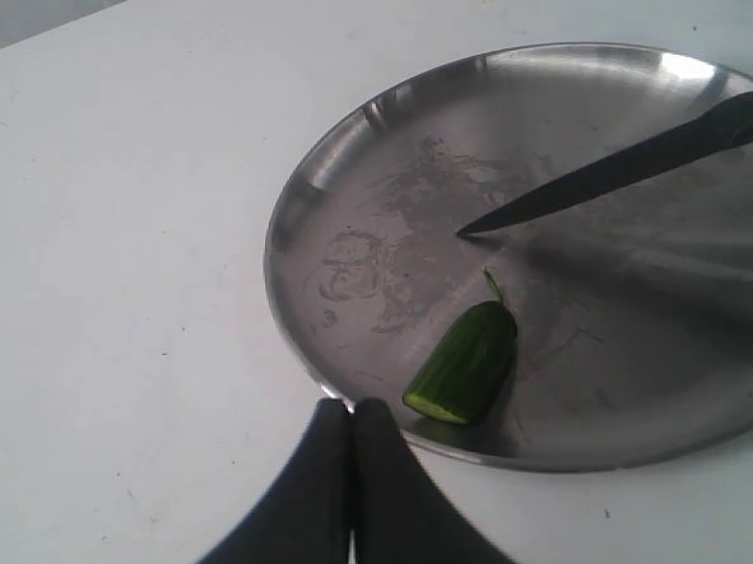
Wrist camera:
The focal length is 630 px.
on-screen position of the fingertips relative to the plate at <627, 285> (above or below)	Below
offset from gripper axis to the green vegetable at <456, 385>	3.6 centimeters to the right and 3.4 centimeters down
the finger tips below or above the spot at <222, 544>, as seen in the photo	Above
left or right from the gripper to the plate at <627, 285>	Right
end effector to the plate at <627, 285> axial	13.3 centimeters
